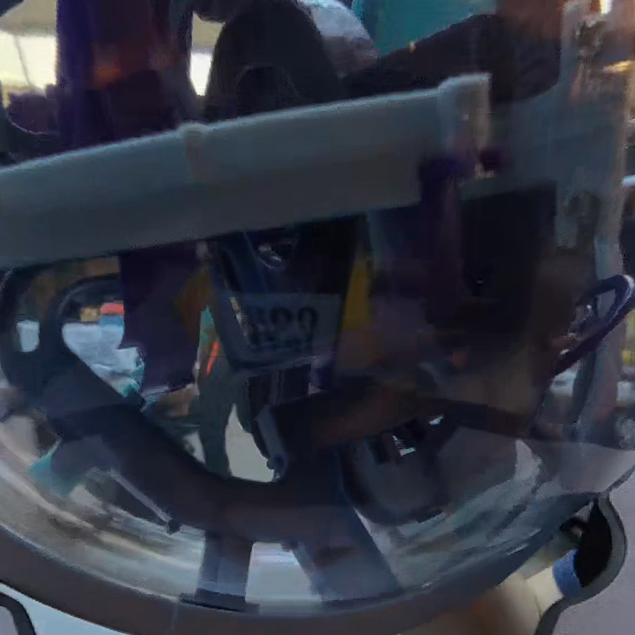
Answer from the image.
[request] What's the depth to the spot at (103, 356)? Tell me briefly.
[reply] 73 millimetres.
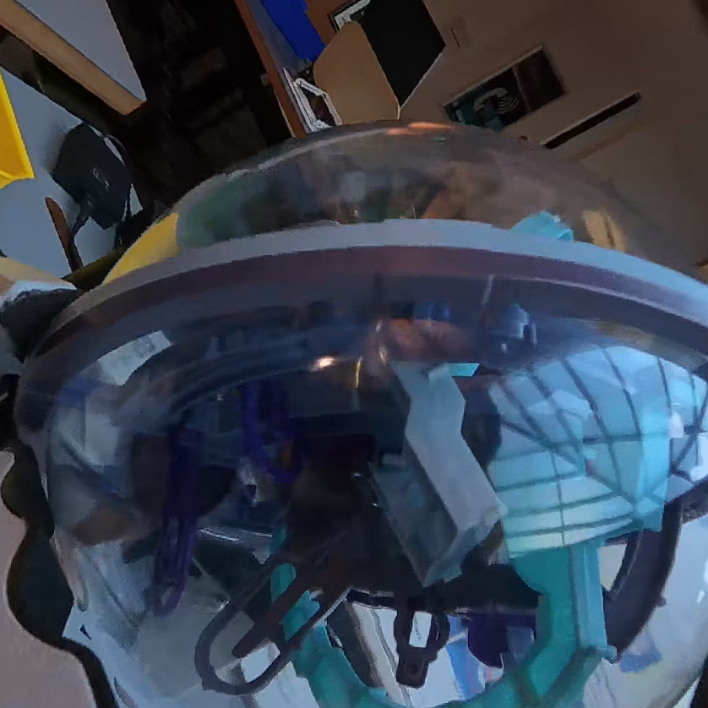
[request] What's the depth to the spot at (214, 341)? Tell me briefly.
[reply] 105 millimetres.
